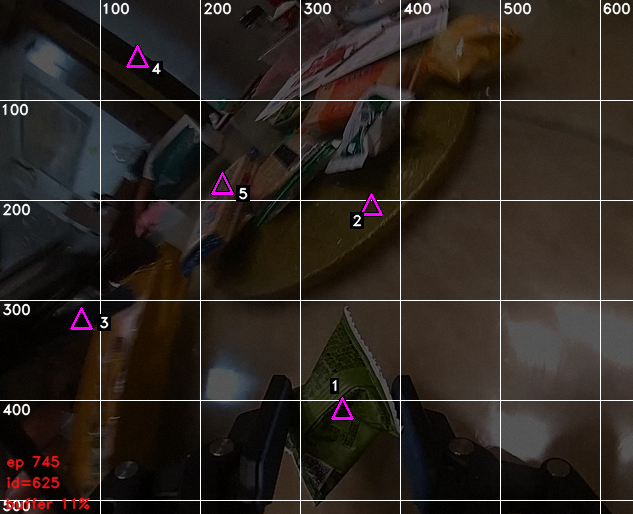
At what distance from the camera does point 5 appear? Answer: 298 mm
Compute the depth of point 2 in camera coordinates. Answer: 209 mm
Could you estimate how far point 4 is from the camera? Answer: 1396 mm
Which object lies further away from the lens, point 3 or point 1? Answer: Point 3
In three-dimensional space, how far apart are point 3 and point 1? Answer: 208 mm
